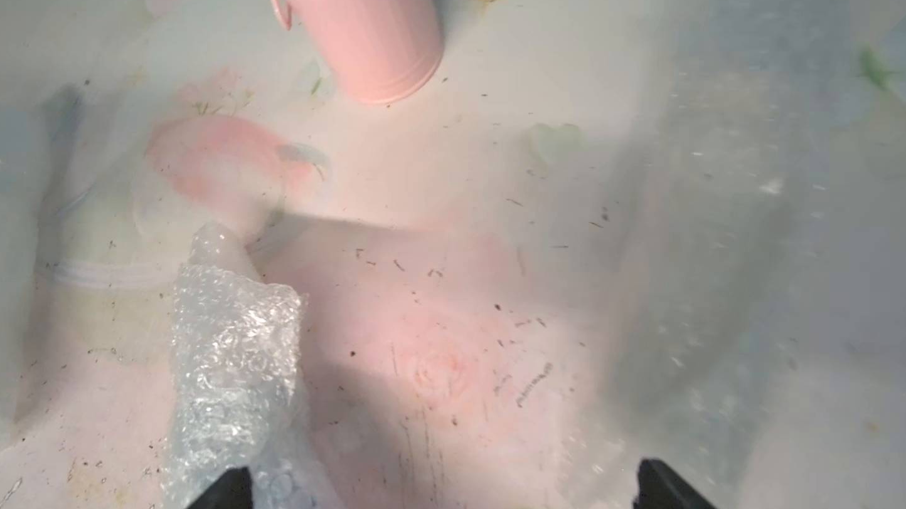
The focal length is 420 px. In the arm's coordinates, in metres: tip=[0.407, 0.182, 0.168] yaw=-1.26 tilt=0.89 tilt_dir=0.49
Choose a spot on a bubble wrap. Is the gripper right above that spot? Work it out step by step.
Bubble wrap: at (237, 319)
Where the gripper would land: (497, 456)
Error right in the image ≈ -0.124 m
Error up in the image ≈ 0.060 m
Image right, in the arm's axes = (cos(yaw), sin(yaw)) = (cos(-1.26), sin(-1.26)) = (0.306, -0.952)
Image up, in the arm's axes = (-sin(yaw), cos(yaw)) = (0.952, 0.306)
Move = error right * image right + error up * image up = -0.124 * (0.306, -0.952) + 0.060 * (0.952, 0.306) = (0.019, 0.136) m
Goal = tip + move = (0.407, 0.182) + (0.019, 0.136) = (0.426, 0.318) m
Distance to move = sqrt(0.019^2 + 0.136^2) = 0.137 m
Lined up (within 0.02 m)? 0.137 >= 0.02, so no
